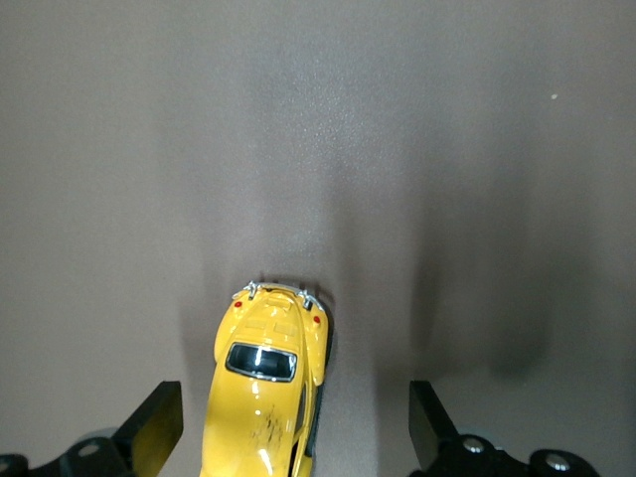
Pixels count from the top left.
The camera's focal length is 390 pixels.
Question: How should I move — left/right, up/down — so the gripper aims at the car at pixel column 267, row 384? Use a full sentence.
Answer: Lining up the fingers on the car at pixel column 267, row 384 means moving them 0.8 cm left and 1.5 cm up.

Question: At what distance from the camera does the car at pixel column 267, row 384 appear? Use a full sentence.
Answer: Seen from the camera, the car at pixel column 267, row 384 lies at a depth of 13.5 cm.

